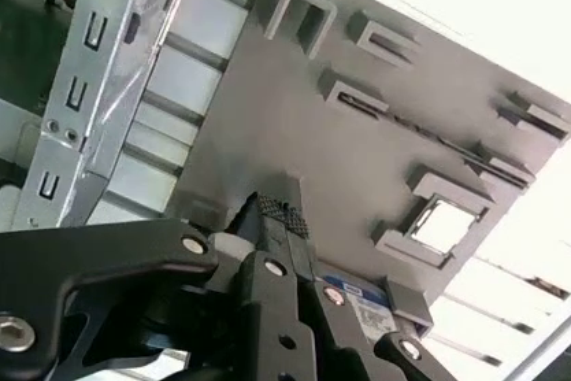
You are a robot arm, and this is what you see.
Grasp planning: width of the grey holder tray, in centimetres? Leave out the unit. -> 21.5
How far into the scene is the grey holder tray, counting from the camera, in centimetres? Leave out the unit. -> 32.2
